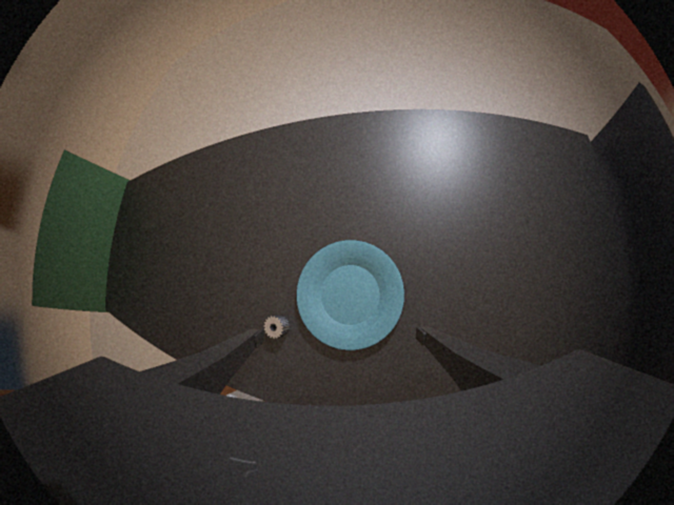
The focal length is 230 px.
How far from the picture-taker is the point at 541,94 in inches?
36.70

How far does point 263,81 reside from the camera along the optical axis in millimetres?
1658

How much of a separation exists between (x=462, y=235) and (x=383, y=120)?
8.92 inches

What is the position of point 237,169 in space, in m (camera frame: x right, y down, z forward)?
(-0.198, -0.164, 0.415)

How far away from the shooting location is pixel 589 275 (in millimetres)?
203

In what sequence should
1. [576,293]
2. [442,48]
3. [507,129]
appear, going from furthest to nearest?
[442,48], [507,129], [576,293]

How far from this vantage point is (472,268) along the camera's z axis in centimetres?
26.8

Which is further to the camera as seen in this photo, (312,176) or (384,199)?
(312,176)

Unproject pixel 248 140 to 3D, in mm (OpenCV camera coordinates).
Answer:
(-186, -234, 424)

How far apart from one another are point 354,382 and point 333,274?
154 millimetres

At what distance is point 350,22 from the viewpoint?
157.0 centimetres

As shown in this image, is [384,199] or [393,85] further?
[393,85]

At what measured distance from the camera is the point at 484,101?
106.0cm

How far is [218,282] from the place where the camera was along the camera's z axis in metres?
0.378

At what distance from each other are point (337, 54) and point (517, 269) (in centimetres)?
212.3

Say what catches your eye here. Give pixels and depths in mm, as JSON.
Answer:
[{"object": "plate", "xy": [350, 295], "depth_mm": 304}, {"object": "gear", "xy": [281, 326], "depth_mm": 306}]

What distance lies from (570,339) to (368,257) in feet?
1.106

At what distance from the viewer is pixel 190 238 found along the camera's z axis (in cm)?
42.3
